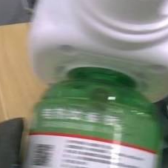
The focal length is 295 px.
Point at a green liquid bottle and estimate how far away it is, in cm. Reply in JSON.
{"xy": [92, 143], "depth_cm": 7.4}
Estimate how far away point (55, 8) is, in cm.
7.4
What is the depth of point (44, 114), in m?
0.082
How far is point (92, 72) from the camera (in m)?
0.085
